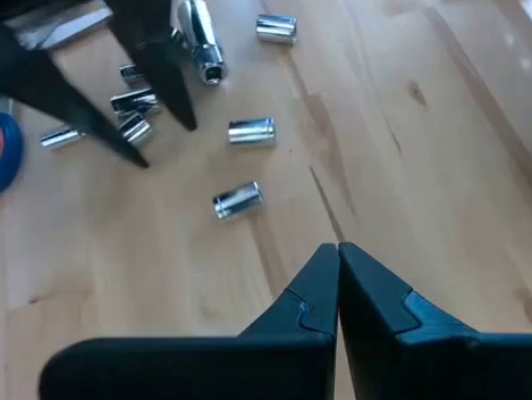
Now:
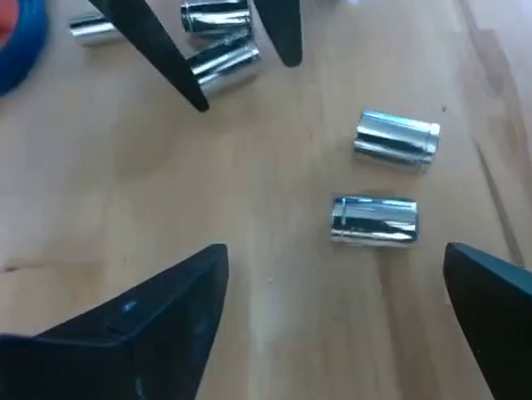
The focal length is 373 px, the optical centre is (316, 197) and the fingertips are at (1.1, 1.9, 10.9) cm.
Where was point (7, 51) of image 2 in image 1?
[0, 164]
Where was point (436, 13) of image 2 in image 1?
[281, 86]
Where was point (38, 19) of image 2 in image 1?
[16, 140]
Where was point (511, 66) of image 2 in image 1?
[330, 116]
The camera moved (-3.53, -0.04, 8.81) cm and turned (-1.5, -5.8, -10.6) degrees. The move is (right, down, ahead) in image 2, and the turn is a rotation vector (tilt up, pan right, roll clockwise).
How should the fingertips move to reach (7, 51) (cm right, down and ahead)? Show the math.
In image 1: (0, 164)
Lens distortion: small
Corrected for the turn = (0, 164) rotated by (1.5, 5.8, 10.6) degrees = (70, 107)
Parallax in x = 70 − 7 = 63 px
Pixels from centre = 70 − 316 = -246 px
Depth = (focal length × move right − pixels from centre × move ahead) / parallax = (373 × (-3.53) − (-246) × 8.81) / 63 = (-1316.69 − (-2167.26)) / 63 = 850.57 / 63 = 13.5 cm
Right of the camera ≈ -11.4 cm
Down from the camera ≈ -5.3 cm
Offset = (right, down, depth) − fingertips = (-11.4, -5.3, 13.5) − (1.1, 1.9, 10.9) = (-12.5, -7.2, 2.6) cm
Between the fingers? no
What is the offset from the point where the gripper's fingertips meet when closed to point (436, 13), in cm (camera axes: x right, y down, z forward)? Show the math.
In image 1: (281, 86)
Lens distortion: small
Corrected for the turn = (281, 86) rotated by (1.5, 5.8, 10.6) degrees = (341, 74)
Parallax in x = 341 − 436 = -95 px
Pixels from centre = 341 − 316 = 25 px
Depth = (focal length × move right − pixels from centre × move ahead) / parallax = (373 × (-3.53) − 25 × 8.81) / (-95) = (-1316.69 − 220.25) / (-95) = -1536.94 / (-95) = 16.2 cm
Right of the camera = (x − centre x) × depth / focal length = (436 − 316) × 16.2 / 373 = 5.2 cm
Down from the camera = (y − centre y) × depth / focal length = (13 − 197) × 16.2 / 373 = -8.0 cm
Offset = (right, down, depth) − fingertips = (5.2, -8.0, 16.2) − (1.1, 1.9, 10.9) = (4.1, -9.9, 5.3) cm
Between the fingers? no
